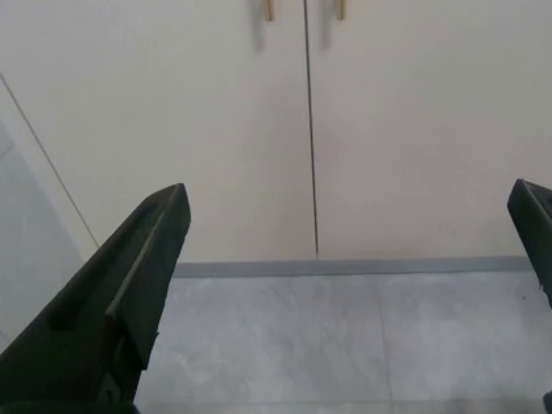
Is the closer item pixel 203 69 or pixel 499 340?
pixel 203 69

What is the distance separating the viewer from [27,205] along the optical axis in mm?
698

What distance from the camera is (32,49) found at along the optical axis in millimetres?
574

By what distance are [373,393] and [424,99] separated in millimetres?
524

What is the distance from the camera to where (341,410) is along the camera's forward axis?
74.7cm

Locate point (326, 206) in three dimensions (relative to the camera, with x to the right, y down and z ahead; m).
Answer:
(0.089, -0.002, 0.746)

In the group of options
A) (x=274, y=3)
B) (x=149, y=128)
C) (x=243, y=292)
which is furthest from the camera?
(x=243, y=292)

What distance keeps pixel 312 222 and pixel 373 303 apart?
0.252m

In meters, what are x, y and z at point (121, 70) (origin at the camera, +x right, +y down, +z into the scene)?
(-0.200, -0.180, 0.587)

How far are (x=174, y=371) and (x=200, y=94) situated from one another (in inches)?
20.79

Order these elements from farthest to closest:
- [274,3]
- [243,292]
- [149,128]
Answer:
[243,292]
[149,128]
[274,3]

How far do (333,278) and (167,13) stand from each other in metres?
0.618

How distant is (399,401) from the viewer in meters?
0.743

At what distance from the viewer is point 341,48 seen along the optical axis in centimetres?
54.5

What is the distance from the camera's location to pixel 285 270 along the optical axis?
945mm

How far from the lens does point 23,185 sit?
68.9cm

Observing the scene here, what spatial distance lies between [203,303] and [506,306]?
25.08 inches

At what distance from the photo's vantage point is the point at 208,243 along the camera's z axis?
2.711 ft

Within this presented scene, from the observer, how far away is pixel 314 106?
60.6cm

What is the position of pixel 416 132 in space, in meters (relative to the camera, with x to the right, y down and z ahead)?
(0.212, -0.113, 0.625)

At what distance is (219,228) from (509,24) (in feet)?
1.827

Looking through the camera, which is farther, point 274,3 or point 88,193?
point 88,193

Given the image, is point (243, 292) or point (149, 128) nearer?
point (149, 128)
